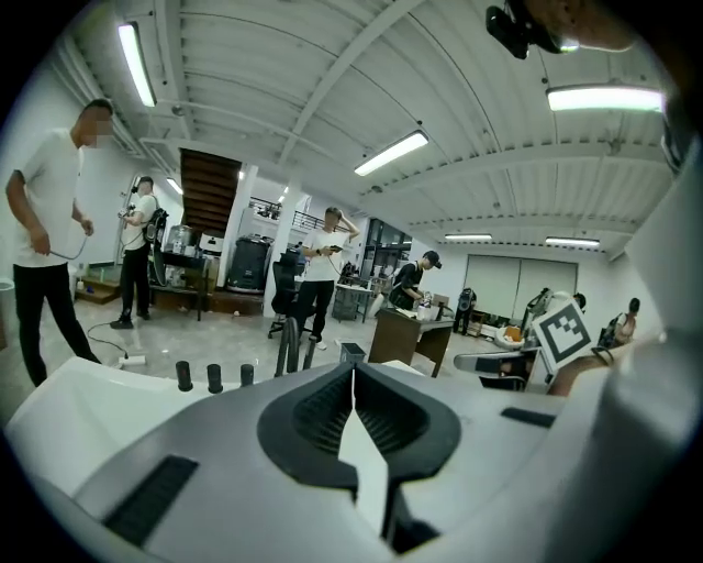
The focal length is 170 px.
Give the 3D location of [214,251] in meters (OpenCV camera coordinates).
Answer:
(-2.867, -0.616, 2.891)

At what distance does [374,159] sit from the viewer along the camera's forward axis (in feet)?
6.377

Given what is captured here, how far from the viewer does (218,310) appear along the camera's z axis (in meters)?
2.372

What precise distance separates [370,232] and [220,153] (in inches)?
192.57

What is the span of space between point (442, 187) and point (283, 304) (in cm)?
332.4

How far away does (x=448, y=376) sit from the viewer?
6.121 ft

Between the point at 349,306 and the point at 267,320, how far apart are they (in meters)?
1.842

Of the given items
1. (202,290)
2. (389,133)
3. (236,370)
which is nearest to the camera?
(236,370)

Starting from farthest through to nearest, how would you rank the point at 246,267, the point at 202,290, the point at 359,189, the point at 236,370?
the point at 359,189 > the point at 246,267 > the point at 202,290 > the point at 236,370

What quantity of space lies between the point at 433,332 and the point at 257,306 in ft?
9.402

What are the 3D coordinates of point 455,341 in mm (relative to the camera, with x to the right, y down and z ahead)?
(2432, 1426, 3383)

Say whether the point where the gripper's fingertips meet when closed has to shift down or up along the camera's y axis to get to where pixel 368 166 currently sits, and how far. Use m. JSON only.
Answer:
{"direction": "up", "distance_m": 1.696}

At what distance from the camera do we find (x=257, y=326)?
2.336 m

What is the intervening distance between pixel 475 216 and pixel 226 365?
504.7 centimetres

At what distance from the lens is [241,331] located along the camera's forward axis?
2009mm

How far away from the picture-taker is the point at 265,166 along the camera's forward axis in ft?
8.247

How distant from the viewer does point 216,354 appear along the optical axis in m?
1.371

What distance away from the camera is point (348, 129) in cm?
179.7

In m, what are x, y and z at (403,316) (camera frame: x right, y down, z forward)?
(0.468, 0.318, 1.423)

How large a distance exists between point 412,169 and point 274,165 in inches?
96.16

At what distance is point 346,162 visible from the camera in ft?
8.267

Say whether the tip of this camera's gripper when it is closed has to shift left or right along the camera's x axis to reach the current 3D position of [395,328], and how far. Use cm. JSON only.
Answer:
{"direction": "right", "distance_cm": 40.0}

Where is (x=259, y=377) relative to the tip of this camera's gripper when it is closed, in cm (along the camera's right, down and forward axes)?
(-83.9, 83.3, 116.4)

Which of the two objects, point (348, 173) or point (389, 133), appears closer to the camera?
point (389, 133)

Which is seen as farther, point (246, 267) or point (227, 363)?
point (246, 267)

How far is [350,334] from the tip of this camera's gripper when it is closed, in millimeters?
2916

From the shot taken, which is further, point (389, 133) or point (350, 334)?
point (350, 334)
